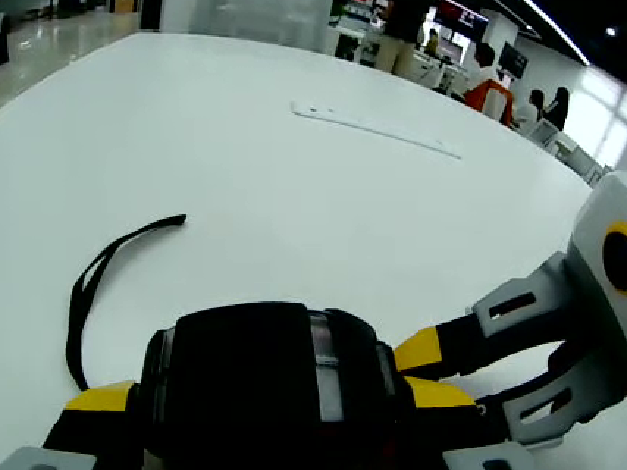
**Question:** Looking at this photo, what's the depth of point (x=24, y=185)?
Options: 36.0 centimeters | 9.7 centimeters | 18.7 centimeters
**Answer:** 18.7 centimeters

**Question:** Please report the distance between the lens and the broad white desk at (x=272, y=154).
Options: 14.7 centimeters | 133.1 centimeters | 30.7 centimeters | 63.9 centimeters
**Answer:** 30.7 centimeters

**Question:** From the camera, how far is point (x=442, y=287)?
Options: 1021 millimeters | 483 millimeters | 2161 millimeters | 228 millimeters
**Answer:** 228 millimeters

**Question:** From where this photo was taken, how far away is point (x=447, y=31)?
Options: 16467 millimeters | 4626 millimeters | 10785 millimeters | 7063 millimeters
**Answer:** 4626 millimeters

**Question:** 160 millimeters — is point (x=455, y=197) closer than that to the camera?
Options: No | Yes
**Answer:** No

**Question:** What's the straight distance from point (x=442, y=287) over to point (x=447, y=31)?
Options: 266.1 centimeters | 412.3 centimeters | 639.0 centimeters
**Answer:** 639.0 centimeters

